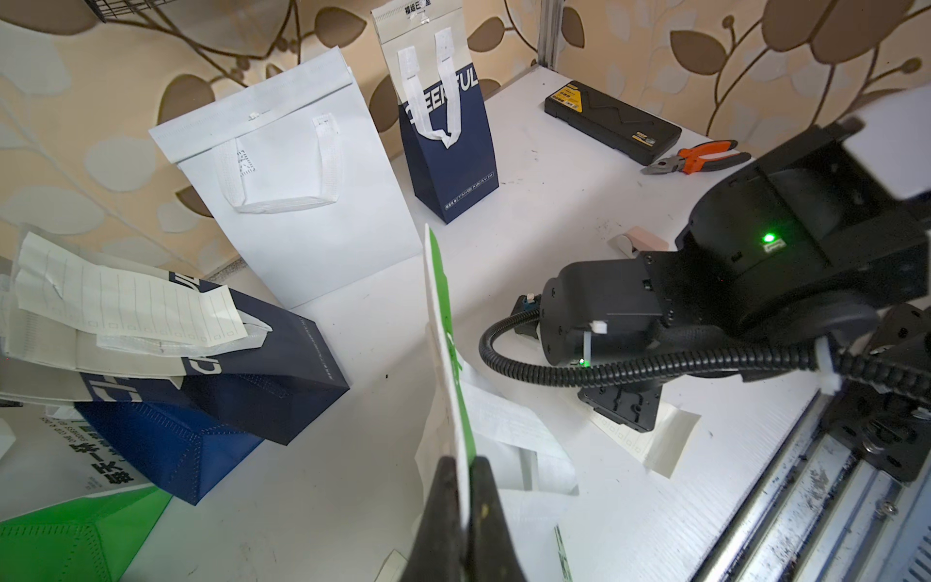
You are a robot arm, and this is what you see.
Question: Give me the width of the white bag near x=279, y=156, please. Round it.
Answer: 22 centimetres.

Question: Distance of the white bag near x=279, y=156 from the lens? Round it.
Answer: 40 centimetres.

